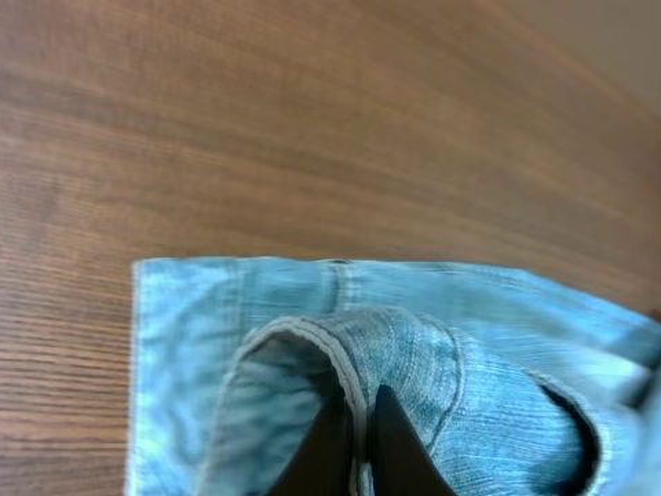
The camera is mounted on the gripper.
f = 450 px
the shorts at column 503, row 386 depth value (millimetres) ... 225
direct distance pixel column 500, row 48–pixel column 441, row 320 (millimetres) ... 264
depth of pixel column 77, row 279 (millimetres) ... 187
pixel column 123, row 123 z-depth (millimetres) ... 211
pixel column 441, row 320/pixel column 500, row 48 closer to camera ... pixel column 441, row 320
